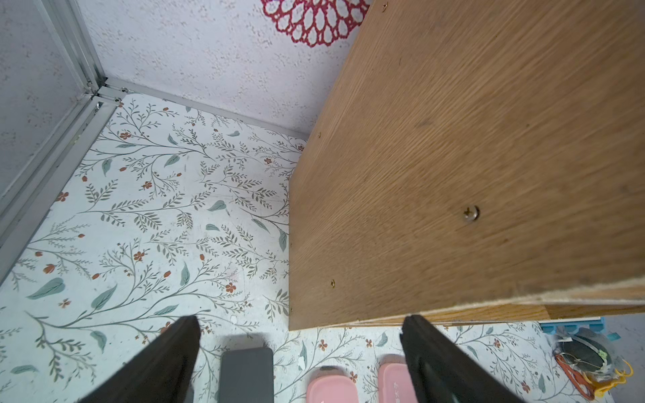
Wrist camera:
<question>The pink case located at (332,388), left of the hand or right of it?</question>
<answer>Right.</answer>
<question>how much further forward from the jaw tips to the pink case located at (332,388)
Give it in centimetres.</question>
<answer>11.1 centimetres.</answer>
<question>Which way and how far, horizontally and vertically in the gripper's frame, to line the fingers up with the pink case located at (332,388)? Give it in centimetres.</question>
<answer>Right: 3.7 centimetres; down: 28.2 centimetres.</answer>
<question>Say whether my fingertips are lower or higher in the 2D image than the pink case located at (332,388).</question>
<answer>Higher.</answer>
